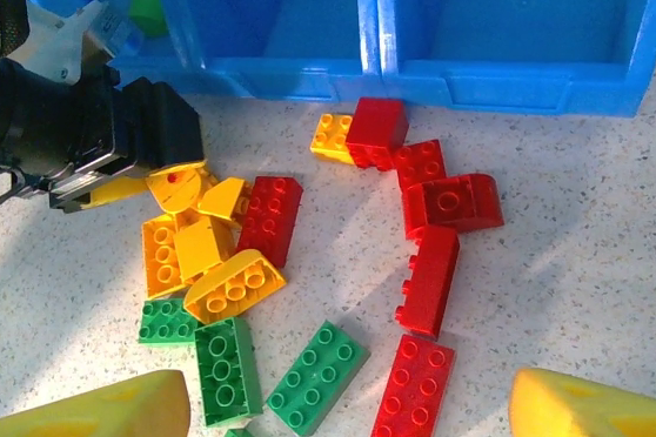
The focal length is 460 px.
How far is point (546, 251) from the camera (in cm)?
28.3
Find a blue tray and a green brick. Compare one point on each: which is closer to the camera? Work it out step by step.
Blue tray: pixel (547, 25), depth ≈ 33.7 cm
Green brick: pixel (309, 389), depth ≈ 27.1 cm
Compare the depths: 27.1 < 33.7
Answer: green brick
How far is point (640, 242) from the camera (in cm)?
26.9
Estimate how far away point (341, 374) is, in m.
0.275
